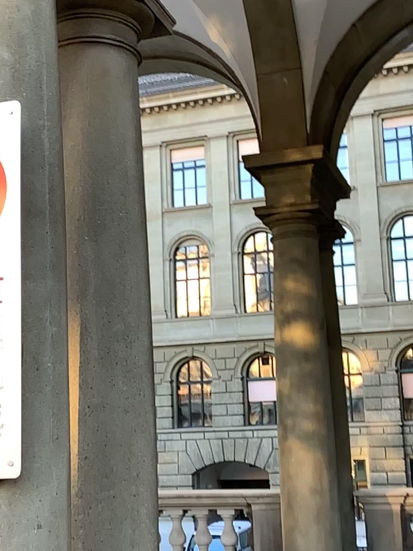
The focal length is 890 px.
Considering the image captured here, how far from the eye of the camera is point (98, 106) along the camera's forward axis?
317 centimetres

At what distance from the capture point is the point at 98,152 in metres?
3.15

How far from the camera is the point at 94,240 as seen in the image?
3.09 m

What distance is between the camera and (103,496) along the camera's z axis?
296cm

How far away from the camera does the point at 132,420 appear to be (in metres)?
3.04

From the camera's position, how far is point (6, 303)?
2388mm
